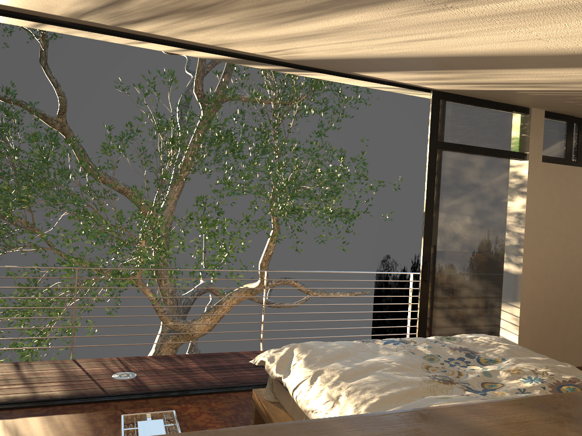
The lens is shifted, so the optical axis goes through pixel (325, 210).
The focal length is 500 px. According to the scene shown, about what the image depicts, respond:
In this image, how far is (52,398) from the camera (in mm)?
3356

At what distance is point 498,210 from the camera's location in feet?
15.2

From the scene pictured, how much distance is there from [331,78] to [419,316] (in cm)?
224

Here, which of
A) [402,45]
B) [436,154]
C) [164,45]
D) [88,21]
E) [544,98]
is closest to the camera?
[402,45]

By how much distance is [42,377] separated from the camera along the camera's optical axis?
3735mm

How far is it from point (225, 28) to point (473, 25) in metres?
1.41

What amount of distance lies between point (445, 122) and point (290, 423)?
3.83m

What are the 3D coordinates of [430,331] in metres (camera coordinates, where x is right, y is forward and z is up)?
(0.90, 4.36, -1.05)

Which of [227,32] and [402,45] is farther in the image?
[227,32]

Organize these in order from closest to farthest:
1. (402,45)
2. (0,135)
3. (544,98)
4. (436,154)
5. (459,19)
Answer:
1. (459,19)
2. (402,45)
3. (544,98)
4. (436,154)
5. (0,135)

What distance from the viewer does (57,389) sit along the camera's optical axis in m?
3.52

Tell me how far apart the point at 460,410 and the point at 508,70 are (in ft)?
8.18

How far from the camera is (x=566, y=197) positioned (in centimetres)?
490

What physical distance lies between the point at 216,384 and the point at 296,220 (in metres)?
3.53

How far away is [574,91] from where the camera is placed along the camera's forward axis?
3472 millimetres

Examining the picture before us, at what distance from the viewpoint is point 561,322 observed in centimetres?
490

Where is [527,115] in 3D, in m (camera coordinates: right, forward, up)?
(1.90, 4.73, 0.90)

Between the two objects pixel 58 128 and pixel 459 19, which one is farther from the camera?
pixel 58 128

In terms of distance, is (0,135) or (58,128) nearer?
(0,135)

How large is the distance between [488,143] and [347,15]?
9.03 ft

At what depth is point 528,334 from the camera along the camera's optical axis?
4.73 metres

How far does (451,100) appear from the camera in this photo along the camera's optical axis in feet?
14.4

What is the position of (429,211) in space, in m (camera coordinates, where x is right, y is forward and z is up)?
(0.89, 4.32, -0.01)
